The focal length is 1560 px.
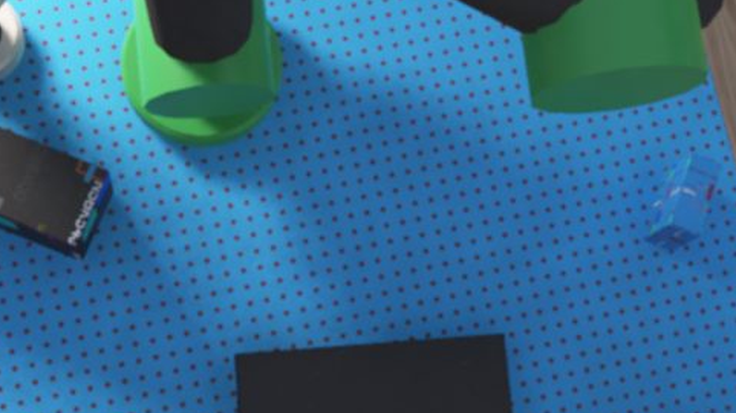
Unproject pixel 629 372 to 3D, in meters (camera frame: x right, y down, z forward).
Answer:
(0.237, 0.150, 1.411)

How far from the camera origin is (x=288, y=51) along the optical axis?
1433 millimetres

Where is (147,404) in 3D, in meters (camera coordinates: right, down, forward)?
(-0.191, 0.172, 1.359)

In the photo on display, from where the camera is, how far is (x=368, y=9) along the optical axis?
1449mm

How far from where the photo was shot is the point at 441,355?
4.463ft

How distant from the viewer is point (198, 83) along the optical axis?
1241mm

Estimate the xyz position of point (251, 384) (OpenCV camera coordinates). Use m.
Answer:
(-0.099, 0.152, 1.337)

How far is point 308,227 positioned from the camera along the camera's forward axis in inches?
55.27

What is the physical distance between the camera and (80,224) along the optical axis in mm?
1292

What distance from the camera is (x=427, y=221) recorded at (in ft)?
4.65

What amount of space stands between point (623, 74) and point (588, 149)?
1.773 ft

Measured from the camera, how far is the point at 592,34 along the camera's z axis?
90.4cm

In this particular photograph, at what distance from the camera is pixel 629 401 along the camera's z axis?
4.613 ft
